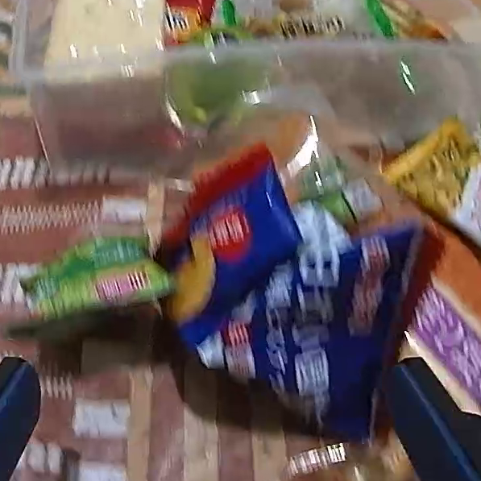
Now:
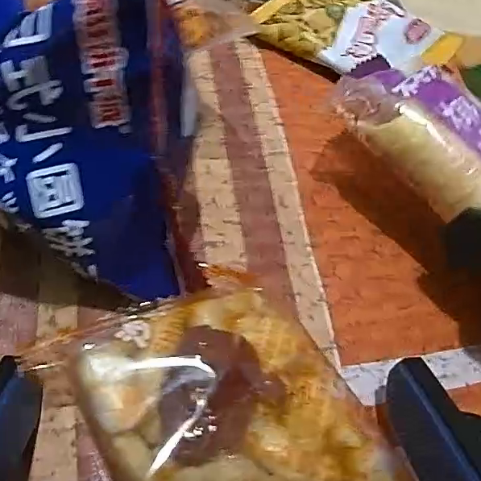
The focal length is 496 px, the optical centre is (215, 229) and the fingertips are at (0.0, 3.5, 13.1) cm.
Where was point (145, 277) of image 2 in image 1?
[351, 424]
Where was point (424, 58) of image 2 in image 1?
out of view
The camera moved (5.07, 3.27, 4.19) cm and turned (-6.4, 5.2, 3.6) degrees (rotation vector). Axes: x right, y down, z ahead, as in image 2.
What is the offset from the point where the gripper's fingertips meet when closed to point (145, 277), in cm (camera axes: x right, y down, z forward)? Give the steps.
Match in image 1: (351, 424)
Lens distortion: too large to triangulate
Estimated depth ≈ 12.4 cm
Right of the camera = (x − centre x) × depth ÷ focal length = (145 − 215) × 12.4 ÷ 496 = -1.8 cm
Down from the camera = (y − centre y) × depth ÷ focal length = (277 − 229) × 12.4 ÷ 496 = 1.2 cm
From the fingertips = (right, down, depth) − fingertips = (-1.8, 1.2, 12.4) − (0.0, 3.5, 13.1) = (-1.8, -2.3, -0.7) cm
Would closing now pinch that exact spot? no
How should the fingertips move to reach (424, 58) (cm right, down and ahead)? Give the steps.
Match in image 1: out of view, so can't triangulate
Estimated depth ≈ 18.3 cm
Right of the camera ≈ 8.6 cm
Down from the camera ≈ -7.1 cm
From the fingertips = (right, down, depth) − fingertips = (8.6, -7.1, 18.3) − (0.0, 3.5, 13.1) = (8.6, -10.6, 5.2) cm
Would closing now pinch that exact spot? no
